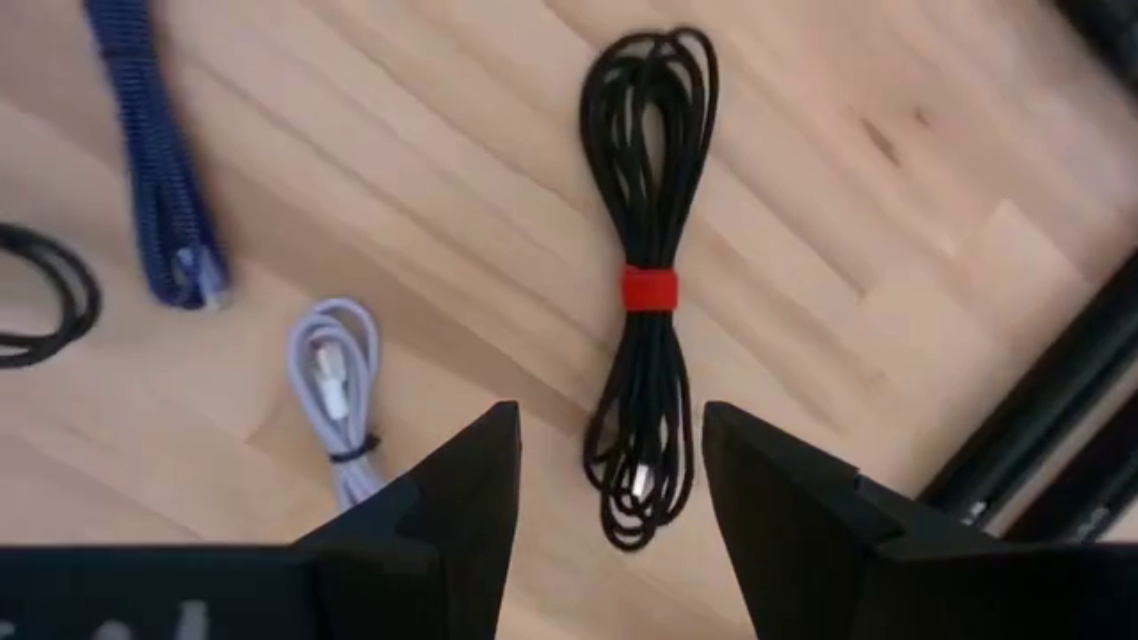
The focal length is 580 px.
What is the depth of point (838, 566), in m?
0.065
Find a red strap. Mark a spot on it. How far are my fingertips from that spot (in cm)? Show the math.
Where the fingertips would meet: pixel (620, 422), depth ~ 10.9 cm
Red strap: pixel (649, 285), depth ~ 22.5 cm
Forward = object depth - fingertip depth = 22.5 - 10.9 = 11.6 cm
Right of the fingertips ~ 2.3 cm
Down from the fingertips ~ -3.3 cm
Distance = sqrt(forward**2 + right**2 + down**2) = sqrt(11.6**2 + 2.3**2 + (-3.3)**2) = 12.3 cm
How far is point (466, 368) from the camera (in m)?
0.239
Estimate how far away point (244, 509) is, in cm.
24.0
